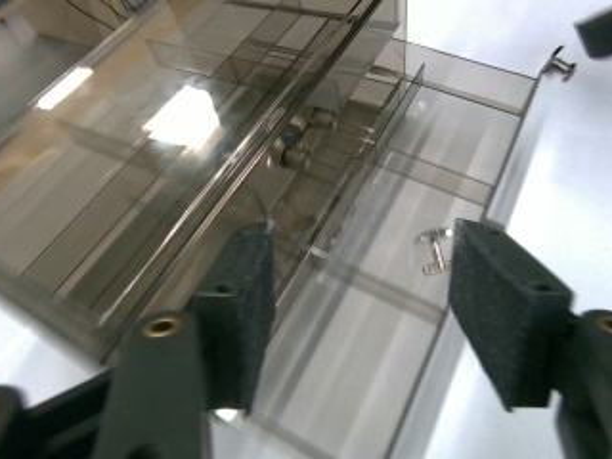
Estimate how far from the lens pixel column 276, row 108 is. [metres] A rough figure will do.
About 0.17 m.
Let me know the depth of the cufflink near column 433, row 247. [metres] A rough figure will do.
About 0.24 m.
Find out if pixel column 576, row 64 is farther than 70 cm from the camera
No.
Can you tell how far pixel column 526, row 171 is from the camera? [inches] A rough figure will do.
About 10 in.
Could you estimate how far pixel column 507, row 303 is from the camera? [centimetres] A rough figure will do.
About 8 cm.
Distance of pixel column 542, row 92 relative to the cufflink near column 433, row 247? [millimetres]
About 153 mm.
